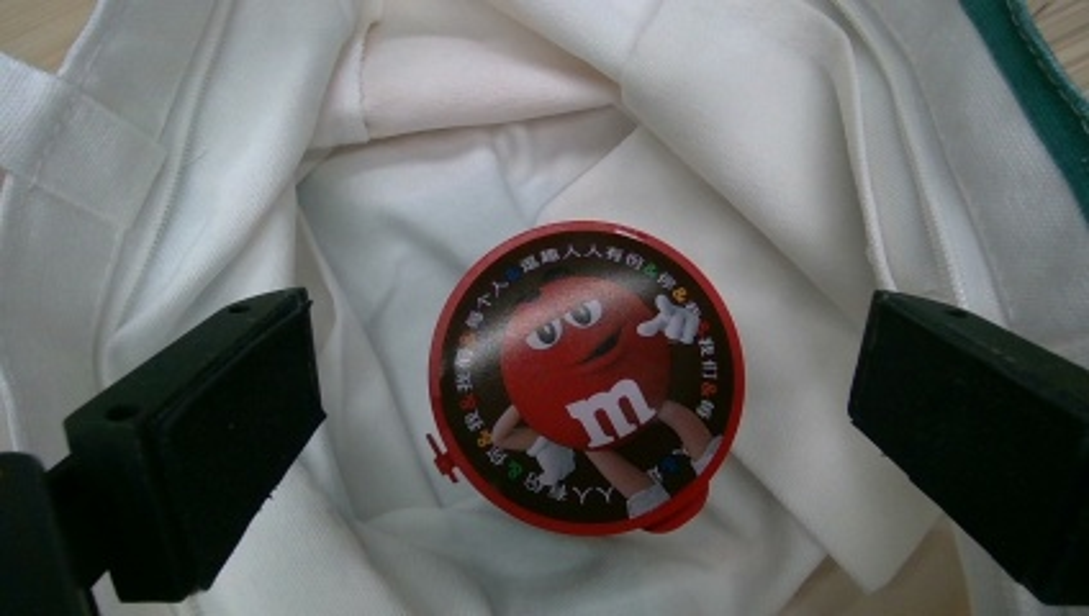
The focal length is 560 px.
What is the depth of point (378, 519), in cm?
17.3
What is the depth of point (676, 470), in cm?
10.5
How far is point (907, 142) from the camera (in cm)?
13.7
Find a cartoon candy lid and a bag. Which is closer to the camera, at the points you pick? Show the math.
Cartoon candy lid: at (586, 373), depth ~ 10.9 cm
Bag: at (263, 147), depth ~ 16.1 cm
Comparison: 10.9 < 16.1
Answer: cartoon candy lid
